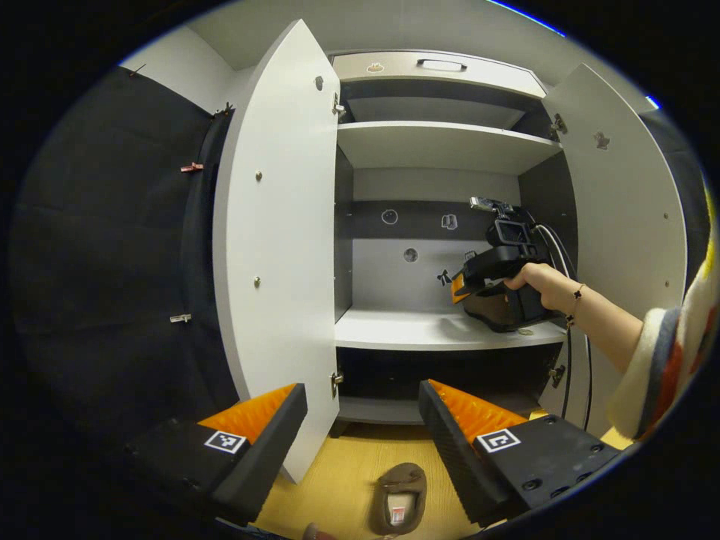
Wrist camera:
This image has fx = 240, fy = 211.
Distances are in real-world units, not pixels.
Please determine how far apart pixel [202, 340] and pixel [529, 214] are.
1295 millimetres
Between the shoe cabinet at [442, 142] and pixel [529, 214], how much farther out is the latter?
71 millimetres
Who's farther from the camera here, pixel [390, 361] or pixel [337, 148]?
Pixel [390, 361]
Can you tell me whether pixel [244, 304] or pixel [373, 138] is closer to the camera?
Pixel [244, 304]
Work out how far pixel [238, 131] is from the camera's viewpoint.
145 millimetres
